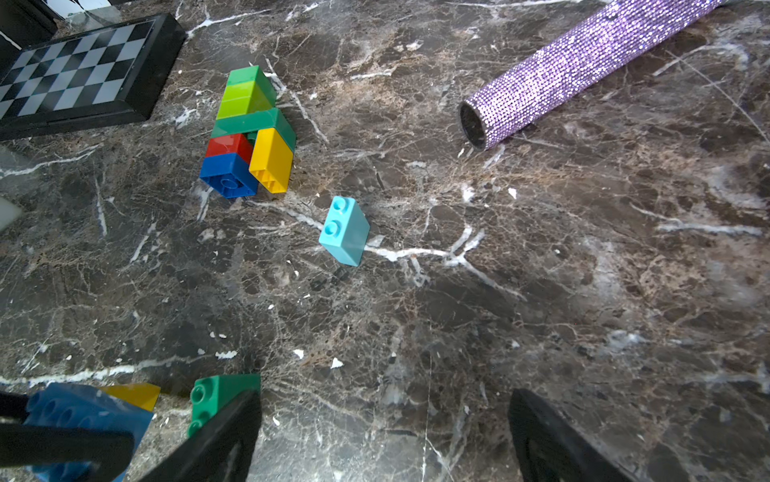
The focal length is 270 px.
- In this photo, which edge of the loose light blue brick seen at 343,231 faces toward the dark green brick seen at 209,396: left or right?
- left
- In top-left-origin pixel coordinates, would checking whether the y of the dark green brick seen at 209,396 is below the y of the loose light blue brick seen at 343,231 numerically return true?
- no
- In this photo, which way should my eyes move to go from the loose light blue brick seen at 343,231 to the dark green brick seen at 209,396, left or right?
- left
